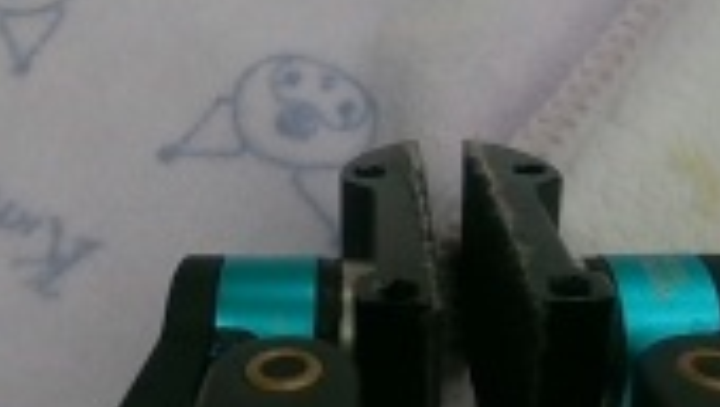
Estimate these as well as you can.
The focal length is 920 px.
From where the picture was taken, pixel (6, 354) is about 11 cm away.
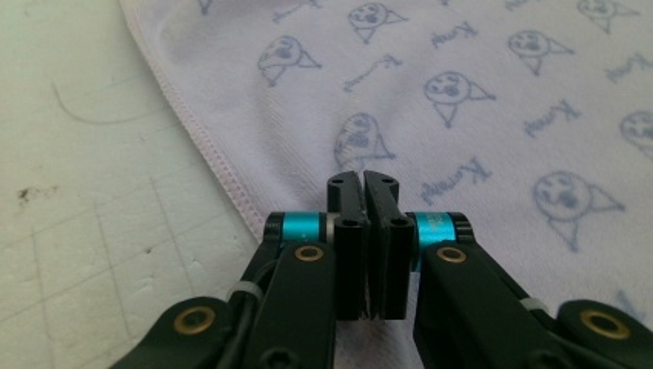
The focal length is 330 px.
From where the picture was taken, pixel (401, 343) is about 8 cm away.
